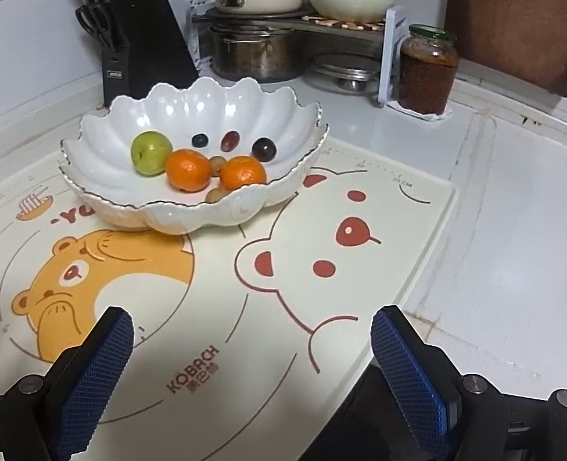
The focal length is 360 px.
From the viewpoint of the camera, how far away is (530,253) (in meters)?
0.320

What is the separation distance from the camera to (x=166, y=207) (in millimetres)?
248

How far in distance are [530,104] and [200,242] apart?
0.667m

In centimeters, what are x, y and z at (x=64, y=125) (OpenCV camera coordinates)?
(-37.8, -18.0, 51.9)

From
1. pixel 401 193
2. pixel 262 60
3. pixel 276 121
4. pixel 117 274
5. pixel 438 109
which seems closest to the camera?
pixel 117 274

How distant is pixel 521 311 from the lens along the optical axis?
0.267 m

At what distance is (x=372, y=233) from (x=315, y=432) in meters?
0.196

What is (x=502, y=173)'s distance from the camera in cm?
43.9

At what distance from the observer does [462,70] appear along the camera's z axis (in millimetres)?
605

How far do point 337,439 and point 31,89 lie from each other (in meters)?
0.634

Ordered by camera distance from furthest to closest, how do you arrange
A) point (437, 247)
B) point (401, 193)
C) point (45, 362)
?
point (401, 193), point (437, 247), point (45, 362)

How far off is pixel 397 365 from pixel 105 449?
7.62 inches

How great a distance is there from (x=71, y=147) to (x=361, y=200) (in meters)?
0.320

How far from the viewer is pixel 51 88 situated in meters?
0.485

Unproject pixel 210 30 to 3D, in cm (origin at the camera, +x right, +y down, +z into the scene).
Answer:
(-13.9, -39.7, 62.2)

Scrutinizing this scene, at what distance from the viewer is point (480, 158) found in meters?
0.465

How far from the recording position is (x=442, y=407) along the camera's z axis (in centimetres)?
7.0

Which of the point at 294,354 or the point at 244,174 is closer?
the point at 294,354

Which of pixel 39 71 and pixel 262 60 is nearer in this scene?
pixel 39 71

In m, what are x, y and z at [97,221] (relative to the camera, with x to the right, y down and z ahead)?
(-0.193, -0.008, 0.338)

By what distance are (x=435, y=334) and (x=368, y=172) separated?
22.2 cm

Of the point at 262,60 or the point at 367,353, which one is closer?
the point at 367,353

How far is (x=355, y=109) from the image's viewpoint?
570mm
